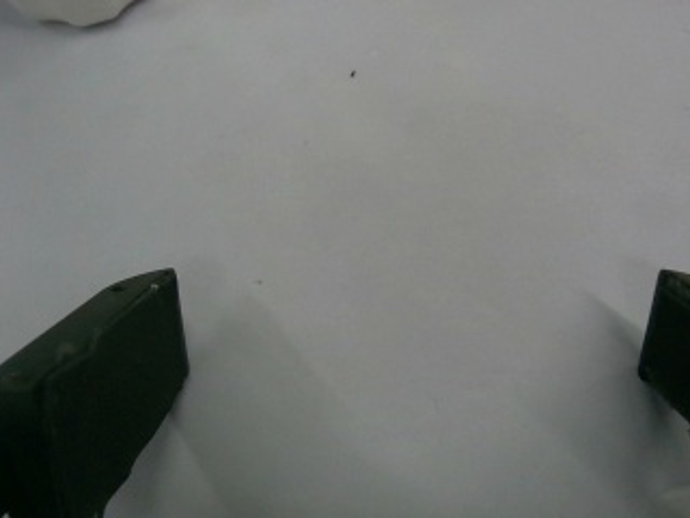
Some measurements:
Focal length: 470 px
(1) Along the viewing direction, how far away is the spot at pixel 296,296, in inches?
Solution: 4.1 inches.
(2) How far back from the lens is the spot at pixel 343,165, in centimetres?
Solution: 11.9 centimetres.
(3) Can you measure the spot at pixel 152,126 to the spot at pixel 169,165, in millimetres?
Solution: 15 millimetres.
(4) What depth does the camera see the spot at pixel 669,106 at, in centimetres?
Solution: 12.3 centimetres.
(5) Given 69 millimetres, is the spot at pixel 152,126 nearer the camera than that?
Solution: No.
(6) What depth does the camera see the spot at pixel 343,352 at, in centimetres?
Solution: 9.8 centimetres.
